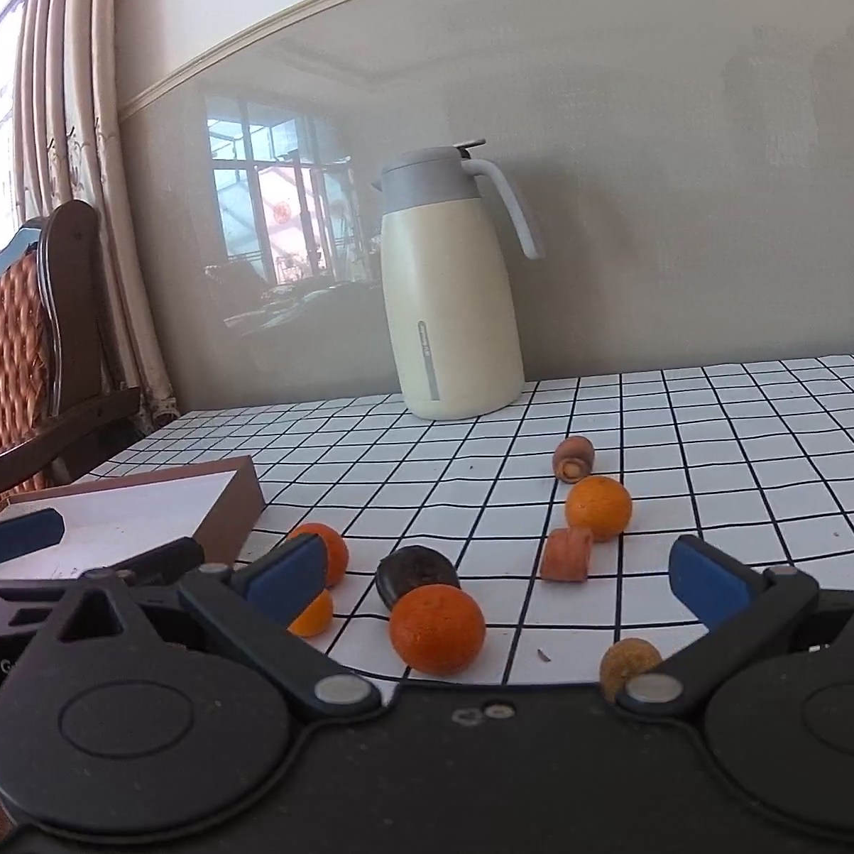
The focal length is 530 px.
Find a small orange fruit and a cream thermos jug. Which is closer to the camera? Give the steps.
Small orange fruit: at (598, 502), depth ≈ 29.1 cm
Cream thermos jug: at (451, 323), depth ≈ 50.2 cm
Compare the depths: 29.1 < 50.2
Answer: small orange fruit
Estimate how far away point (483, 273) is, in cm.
50.2
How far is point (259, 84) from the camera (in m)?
0.588
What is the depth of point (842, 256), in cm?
51.1
